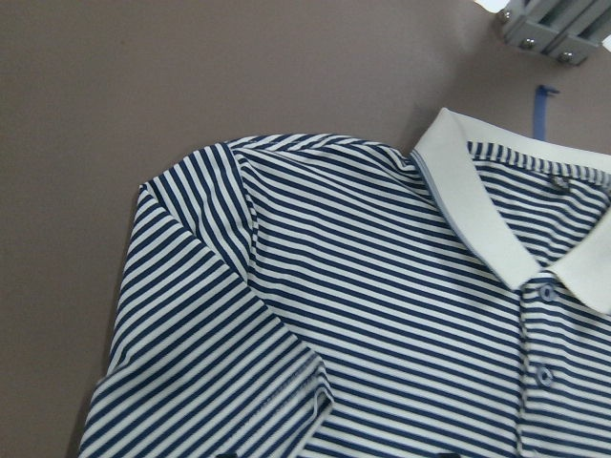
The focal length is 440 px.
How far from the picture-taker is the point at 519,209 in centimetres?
28.0

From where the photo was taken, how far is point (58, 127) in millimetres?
234

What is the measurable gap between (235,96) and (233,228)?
86mm

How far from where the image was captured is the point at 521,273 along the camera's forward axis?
0.257 metres

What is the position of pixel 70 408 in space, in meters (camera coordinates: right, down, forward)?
(-0.105, 0.079, 0.196)

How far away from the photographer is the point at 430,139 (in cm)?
26.6

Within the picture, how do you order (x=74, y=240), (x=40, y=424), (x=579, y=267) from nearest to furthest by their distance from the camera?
(x=40, y=424) → (x=74, y=240) → (x=579, y=267)

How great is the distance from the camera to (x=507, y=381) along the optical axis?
9.53 inches

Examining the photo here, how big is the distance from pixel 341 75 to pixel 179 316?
0.181 m

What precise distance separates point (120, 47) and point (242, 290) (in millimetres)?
160

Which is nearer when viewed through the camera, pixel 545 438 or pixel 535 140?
pixel 545 438

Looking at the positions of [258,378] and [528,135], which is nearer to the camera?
[258,378]

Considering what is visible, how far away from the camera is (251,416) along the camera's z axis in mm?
208

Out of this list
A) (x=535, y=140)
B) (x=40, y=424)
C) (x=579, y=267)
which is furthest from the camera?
(x=535, y=140)

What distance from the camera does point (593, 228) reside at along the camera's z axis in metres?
0.286

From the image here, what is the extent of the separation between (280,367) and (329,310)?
39mm

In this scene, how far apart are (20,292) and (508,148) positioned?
284mm

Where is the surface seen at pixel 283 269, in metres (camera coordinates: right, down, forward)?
(-0.012, 0.020, 0.236)

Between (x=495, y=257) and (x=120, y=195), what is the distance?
0.686 ft

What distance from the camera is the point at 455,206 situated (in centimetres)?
26.0

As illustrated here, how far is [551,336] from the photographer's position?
0.826 ft

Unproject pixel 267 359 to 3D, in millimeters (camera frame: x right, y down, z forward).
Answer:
(-19, 62, 216)

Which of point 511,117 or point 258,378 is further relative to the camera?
point 511,117
